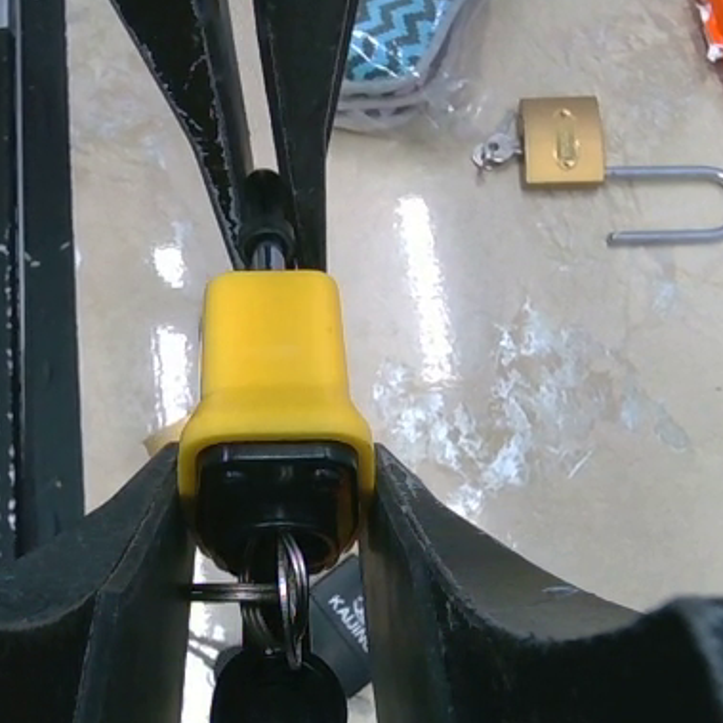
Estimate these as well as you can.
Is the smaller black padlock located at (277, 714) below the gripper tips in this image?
yes
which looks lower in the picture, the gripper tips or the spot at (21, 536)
the spot at (21, 536)
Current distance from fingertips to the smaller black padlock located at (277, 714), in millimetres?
48mm
